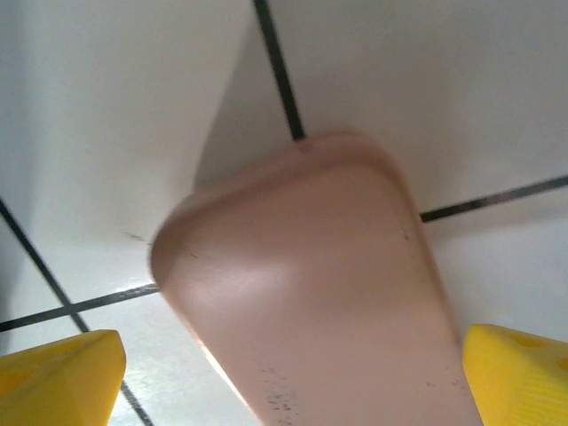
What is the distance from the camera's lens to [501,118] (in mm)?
102

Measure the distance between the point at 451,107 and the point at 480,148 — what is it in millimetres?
16

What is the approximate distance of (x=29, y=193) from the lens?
0.112 meters

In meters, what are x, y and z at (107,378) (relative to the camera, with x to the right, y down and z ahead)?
(-0.044, 0.040, 0.086)

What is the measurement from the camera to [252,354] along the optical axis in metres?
0.100

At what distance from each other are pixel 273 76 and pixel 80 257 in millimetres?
90

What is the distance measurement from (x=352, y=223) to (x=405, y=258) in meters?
0.017

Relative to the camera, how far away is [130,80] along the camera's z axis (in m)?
0.098

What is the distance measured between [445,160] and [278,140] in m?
0.052

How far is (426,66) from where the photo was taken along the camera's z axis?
0.315ft

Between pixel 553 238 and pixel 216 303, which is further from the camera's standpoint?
pixel 553 238

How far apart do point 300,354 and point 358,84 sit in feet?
0.257

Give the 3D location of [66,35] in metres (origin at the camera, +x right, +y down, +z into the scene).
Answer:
(-0.059, -0.049, 0.093)

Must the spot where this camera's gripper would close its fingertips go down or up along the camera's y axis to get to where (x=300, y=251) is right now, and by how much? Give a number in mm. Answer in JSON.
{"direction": "up", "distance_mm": 26}

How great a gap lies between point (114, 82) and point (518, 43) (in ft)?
0.367

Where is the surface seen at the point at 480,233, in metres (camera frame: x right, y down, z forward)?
(0.066, 0.006, 0.117)

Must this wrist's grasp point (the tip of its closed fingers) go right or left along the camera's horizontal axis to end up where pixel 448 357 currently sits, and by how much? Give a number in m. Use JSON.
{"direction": "right", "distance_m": 0.046}

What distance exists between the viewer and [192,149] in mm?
106

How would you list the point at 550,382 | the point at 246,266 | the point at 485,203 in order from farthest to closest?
the point at 485,203
the point at 246,266
the point at 550,382

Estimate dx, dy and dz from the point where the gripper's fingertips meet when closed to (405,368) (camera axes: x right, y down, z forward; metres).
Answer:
(0.034, 0.011, 0.011)

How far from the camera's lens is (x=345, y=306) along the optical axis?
0.306ft

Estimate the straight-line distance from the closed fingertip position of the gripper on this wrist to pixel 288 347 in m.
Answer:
0.007

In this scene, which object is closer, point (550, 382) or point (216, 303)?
point (550, 382)

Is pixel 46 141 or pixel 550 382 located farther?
pixel 46 141

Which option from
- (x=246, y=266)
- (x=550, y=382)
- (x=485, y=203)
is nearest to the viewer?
(x=550, y=382)

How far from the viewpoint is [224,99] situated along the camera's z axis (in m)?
0.100

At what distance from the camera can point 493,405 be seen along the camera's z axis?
80mm
